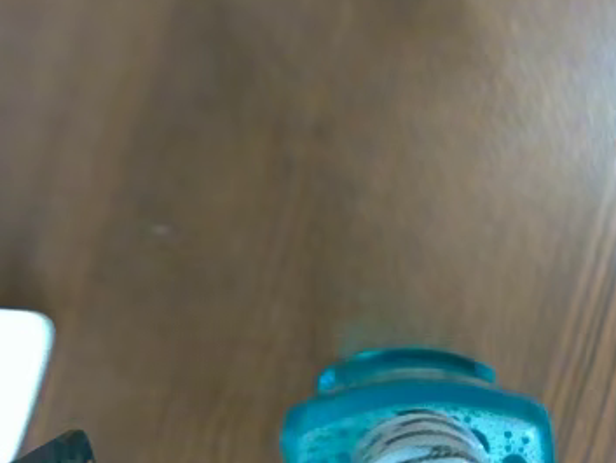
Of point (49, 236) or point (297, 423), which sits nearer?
point (297, 423)

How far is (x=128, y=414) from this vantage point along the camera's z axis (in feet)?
0.943

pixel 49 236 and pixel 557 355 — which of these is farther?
pixel 49 236

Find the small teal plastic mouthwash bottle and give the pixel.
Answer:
(414,449)

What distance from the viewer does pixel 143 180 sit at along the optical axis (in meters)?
0.302

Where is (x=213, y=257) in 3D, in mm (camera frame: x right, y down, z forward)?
(-47, 13, 291)

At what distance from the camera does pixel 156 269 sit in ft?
0.968

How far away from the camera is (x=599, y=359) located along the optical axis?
0.836 feet

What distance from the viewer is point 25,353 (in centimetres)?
28.1

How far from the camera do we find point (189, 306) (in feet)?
0.950

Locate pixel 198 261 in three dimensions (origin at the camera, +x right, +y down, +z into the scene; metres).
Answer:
(-0.055, 0.015, 0.292)

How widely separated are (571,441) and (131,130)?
0.268 metres

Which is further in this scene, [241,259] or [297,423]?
[241,259]

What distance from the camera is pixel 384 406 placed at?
143 mm

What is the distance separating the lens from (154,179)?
30.1 cm

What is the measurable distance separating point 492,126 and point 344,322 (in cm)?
12.2

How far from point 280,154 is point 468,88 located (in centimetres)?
10.1

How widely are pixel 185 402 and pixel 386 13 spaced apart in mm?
221
